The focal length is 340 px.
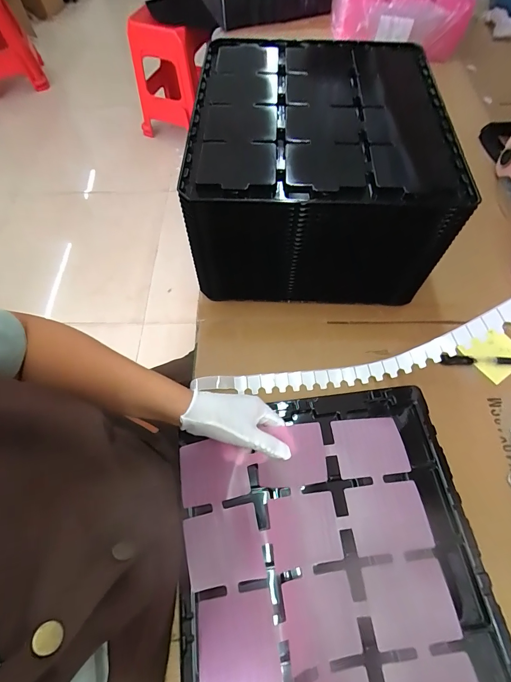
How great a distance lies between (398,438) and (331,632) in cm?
22.5

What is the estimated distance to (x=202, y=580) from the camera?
37.9cm

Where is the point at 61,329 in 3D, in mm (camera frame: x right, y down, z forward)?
(-233, -14, 411)

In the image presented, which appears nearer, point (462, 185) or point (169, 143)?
point (462, 185)

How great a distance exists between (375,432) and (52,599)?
1.223ft

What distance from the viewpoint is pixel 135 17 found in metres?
1.516

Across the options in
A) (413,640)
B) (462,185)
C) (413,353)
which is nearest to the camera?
(413,640)

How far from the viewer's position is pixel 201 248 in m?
0.485

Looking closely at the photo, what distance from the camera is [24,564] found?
224 mm

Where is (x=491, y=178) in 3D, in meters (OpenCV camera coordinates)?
(0.480, -0.332, 0.693)

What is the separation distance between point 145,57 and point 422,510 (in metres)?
2.178

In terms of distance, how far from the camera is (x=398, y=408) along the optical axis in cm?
46.9

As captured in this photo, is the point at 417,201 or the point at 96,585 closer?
the point at 96,585

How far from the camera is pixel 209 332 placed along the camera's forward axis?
54.9 centimetres

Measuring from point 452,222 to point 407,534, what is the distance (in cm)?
36.9

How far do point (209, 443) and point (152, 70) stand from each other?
6.814ft

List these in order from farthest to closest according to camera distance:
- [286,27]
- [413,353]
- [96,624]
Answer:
1. [286,27]
2. [413,353]
3. [96,624]

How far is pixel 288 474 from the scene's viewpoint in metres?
0.417

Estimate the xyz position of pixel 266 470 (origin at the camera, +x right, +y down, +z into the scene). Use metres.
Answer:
(0.014, 0.157, 0.416)

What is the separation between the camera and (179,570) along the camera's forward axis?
0.385m

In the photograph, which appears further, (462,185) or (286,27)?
(286,27)

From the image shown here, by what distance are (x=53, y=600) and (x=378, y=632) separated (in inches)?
12.73

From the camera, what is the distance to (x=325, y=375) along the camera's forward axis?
0.510 meters
